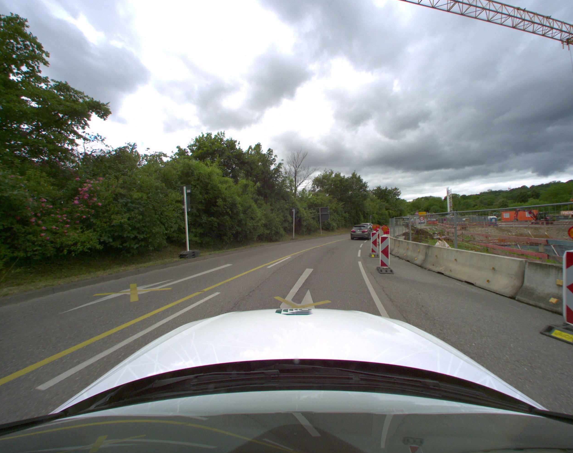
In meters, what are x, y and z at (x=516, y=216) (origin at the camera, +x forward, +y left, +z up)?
(5.22, -5.55, 0.25)

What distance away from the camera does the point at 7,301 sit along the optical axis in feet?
14.3

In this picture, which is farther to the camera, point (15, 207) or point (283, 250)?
point (283, 250)

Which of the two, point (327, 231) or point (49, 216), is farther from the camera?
point (327, 231)

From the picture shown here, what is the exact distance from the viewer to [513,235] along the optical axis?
35.9 m

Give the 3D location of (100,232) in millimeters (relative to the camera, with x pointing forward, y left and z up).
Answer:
(7299, 6013, -191)

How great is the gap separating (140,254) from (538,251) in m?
14.9

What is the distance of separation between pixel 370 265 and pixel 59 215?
11.1 metres

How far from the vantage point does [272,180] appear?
870 inches

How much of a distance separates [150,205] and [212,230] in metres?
6.10

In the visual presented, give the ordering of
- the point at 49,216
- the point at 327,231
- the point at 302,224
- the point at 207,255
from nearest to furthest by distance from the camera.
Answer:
the point at 49,216
the point at 207,255
the point at 302,224
the point at 327,231

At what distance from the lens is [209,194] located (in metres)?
12.3

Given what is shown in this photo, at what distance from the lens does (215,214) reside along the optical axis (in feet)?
41.8

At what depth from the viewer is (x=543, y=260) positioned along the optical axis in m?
7.60

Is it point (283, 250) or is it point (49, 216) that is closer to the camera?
point (49, 216)

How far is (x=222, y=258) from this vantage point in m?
10.0

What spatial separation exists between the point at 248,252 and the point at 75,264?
6.92 m

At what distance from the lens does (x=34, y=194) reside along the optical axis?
6.59 metres

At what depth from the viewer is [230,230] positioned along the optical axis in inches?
545

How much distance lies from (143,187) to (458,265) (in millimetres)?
11512

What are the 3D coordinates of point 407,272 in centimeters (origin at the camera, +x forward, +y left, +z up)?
(724, -399, -149)

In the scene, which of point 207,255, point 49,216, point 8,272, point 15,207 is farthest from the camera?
point 207,255

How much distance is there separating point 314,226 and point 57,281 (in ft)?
77.3
